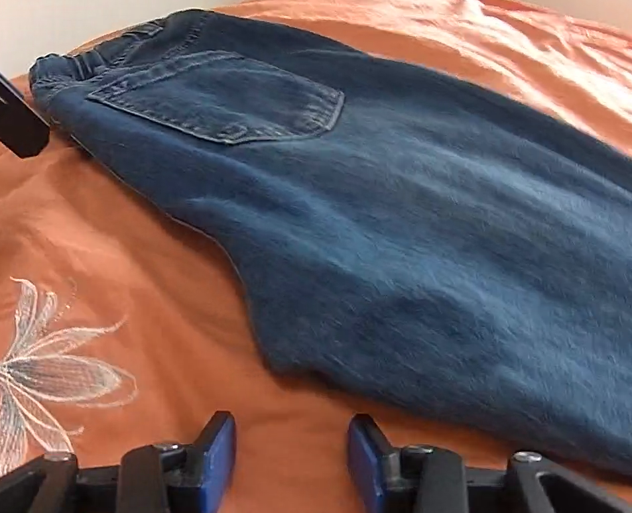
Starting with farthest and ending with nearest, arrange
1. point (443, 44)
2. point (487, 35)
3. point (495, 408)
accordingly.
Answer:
point (487, 35) > point (443, 44) > point (495, 408)

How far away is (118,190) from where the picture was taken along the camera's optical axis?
0.797 ft

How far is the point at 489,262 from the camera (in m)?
0.177

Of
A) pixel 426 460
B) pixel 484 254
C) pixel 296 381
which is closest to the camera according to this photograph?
pixel 426 460

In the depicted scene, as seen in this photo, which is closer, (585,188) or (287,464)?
(287,464)

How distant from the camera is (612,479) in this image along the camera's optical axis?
0.121m

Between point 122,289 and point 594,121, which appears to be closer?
point 122,289

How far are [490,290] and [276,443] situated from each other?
0.290 ft

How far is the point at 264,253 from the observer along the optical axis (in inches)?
7.02

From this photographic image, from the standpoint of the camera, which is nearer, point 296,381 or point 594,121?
point 296,381

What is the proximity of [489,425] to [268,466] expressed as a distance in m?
0.065

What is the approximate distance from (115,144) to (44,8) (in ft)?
2.963

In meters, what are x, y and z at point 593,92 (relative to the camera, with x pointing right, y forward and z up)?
(0.287, 0.439, 0.177)

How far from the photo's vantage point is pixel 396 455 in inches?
3.73

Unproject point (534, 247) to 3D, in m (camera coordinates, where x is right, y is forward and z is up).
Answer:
(0.085, 0.181, 0.005)

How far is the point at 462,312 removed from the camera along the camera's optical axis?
0.152 m

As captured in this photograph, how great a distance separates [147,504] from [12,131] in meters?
0.201

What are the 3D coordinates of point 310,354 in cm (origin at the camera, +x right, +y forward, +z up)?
(-0.2, 15.2, -3.0)

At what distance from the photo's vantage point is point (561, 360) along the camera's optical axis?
14.0 cm

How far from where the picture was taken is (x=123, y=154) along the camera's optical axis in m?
0.244

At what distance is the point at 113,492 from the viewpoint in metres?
0.079
